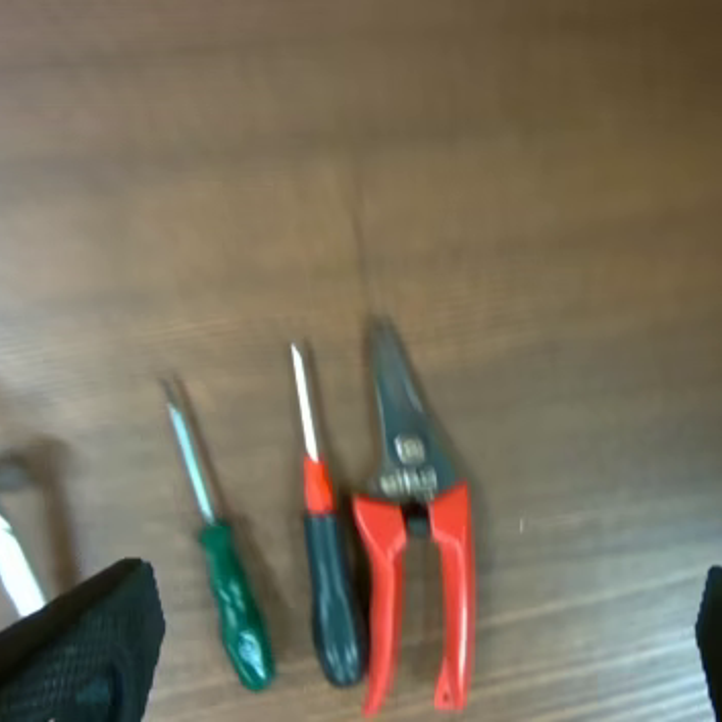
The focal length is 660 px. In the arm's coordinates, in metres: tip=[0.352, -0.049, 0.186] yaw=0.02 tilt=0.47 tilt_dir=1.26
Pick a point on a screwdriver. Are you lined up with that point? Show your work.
Screwdriver: pixel (245, 641)
Where the gripper would land: (356, 436)
Gap right in the image: about -0.047 m
Gap up in the image: about -0.082 m
Image right, in the arm's axes = (cos(yaw), sin(yaw)) = (cos(0.02), sin(0.02)) = (1.000, 0.020)
Image up, in the arm's axes = (-sin(yaw), cos(yaw)) = (-0.020, 1.000)
Move = gap right * image right + gap up * image up = -0.047 * (1.000, 0.020) + (-0.082) * (-0.020, 1.000) = (-0.045, -0.083) m
Target = tip + move = (0.352, -0.049) + (-0.045, -0.083) = (0.307, -0.132) m
Length of the move = sqrt((-0.045)^2 + (-0.083)^2) = 0.094 m
Lined up (within 0.02 m)? 0.094 >= 0.02, so no
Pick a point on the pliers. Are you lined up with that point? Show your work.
Pliers: pixel (415, 504)
Where the gripper would land: (356, 436)
Gap right in the image: about 0.025 m
Gap up in the image: about -0.029 m
Image right, in the arm's axes = (cos(yaw), sin(yaw)) = (cos(0.02), sin(0.02)) = (1.000, 0.020)
Image up, in the arm's axes = (-sin(yaw), cos(yaw)) = (-0.020, 1.000)
Move = gap right * image right + gap up * image up = 0.025 * (1.000, 0.020) + (-0.029) * (-0.020, 1.000) = (0.026, -0.029) m
Target = tip + move = (0.352, -0.049) + (0.026, -0.029) = (0.378, -0.078) m
Length of the move = sqrt(0.026^2 + (-0.029)^2) = 0.039 m
Lined up (within 0.02 m)? 0.039 >= 0.02, so no
